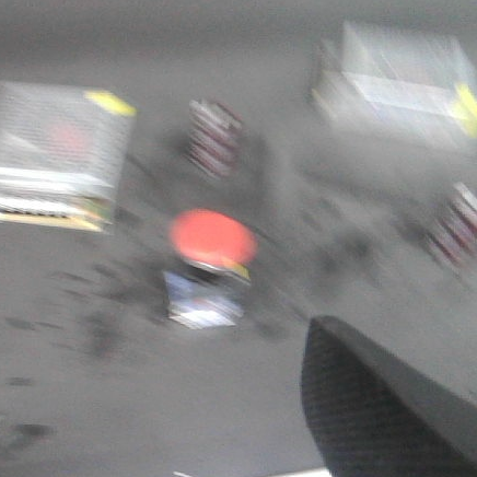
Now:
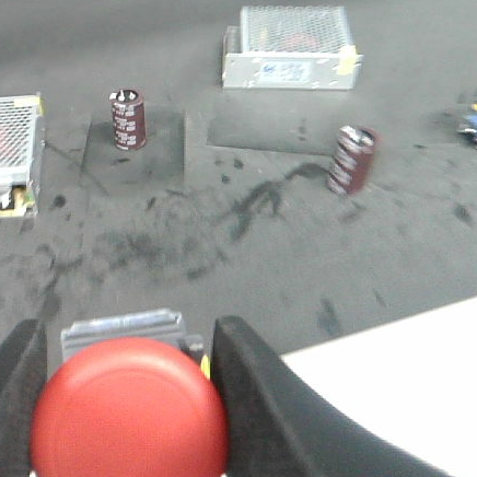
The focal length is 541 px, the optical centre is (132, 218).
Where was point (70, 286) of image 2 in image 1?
[131, 320]
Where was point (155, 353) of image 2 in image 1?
moved
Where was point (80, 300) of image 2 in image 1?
[138, 339]
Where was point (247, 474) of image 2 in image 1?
on the gripper
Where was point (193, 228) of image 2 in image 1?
[271, 273]
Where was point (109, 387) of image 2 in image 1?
moved
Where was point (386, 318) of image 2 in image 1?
out of view
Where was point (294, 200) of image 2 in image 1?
[387, 258]
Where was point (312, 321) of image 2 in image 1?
hidden
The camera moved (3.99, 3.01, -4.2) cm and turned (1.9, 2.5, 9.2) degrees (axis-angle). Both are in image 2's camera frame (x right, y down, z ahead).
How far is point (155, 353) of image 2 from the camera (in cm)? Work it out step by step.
Match in image 1: it moved, so can't triangulate
Depth by eye: about 9.7 cm
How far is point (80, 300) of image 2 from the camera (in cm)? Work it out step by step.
Match in image 1: (138, 339)
Lens distortion: small
Without the rotation = (138, 339) rotated by (-1.9, -2.5, -9.2) degrees = (135, 357)
Disparity in y = 357 - 300 = 57 px
Pixels from centre = 357 - 218 = 139 px
Depth = (focal length * move down - pixels from centre * move ahead) / disparity = (541 * 3.01 - 139 * (-4.2)) / 57 = (1628.41 - (-583.8)) / 57 = 2212.21 / 57 = 38.8 cm
